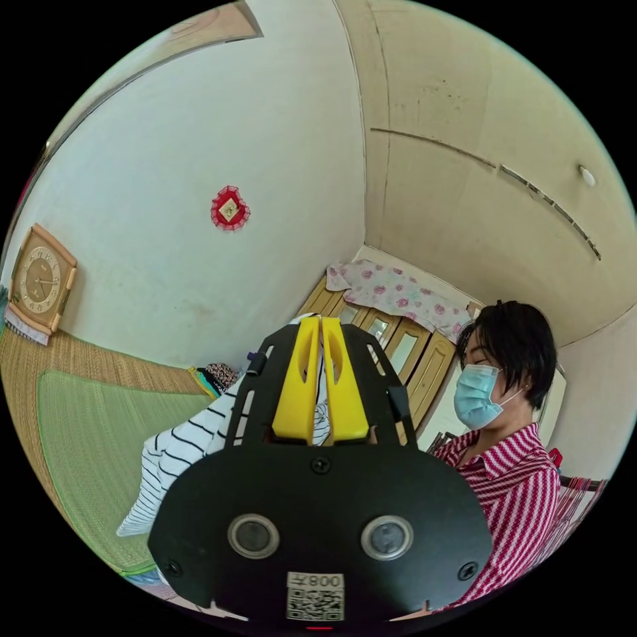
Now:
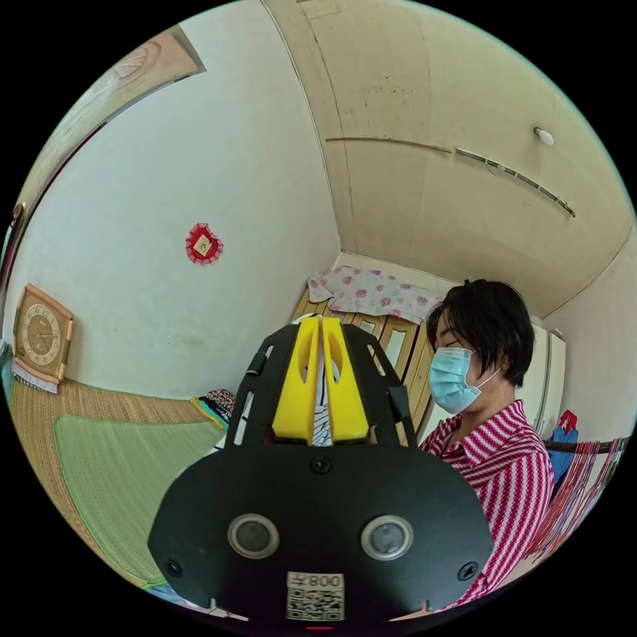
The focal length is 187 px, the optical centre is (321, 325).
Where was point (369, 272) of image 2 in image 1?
[391, 270]
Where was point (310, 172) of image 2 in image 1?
[349, 158]
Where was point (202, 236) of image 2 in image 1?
[230, 200]
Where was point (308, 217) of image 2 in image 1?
[339, 203]
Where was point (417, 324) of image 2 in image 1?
[430, 332]
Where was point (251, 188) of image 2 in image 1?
[288, 161]
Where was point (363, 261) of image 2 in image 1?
[385, 258]
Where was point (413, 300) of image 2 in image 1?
[430, 307]
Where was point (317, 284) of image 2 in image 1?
[336, 273]
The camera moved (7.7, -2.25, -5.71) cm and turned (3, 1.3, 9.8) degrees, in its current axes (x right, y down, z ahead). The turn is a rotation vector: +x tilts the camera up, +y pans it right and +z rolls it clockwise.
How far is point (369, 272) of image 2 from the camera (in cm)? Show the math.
Match in image 1: (391, 270)
Lens distortion: small
Without the rotation = (391, 270) rotated by (-3, -1.3, -9.8) degrees = (376, 270)
Parallax in x = 376 − 369 = 7 px, too small to triangulate
Depth ≈ 217.9 cm
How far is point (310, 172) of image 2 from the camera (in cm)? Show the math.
Match in image 1: (349, 158)
Lens distortion: too large to triangulate
Depth ≈ 153.5 cm
